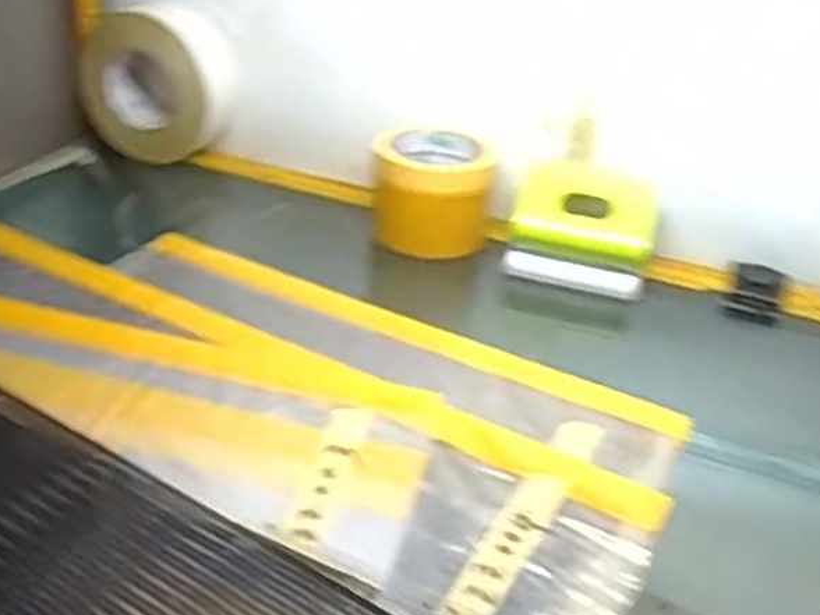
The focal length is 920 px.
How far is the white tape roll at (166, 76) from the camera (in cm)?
84.8
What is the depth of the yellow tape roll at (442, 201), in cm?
76.6
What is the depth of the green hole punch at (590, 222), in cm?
69.5
